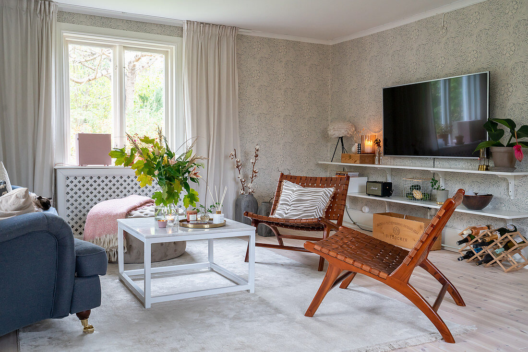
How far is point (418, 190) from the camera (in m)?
4.57
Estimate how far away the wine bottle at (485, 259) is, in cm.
370.7
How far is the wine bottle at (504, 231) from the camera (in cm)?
369.3
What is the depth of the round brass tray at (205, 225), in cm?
287.7
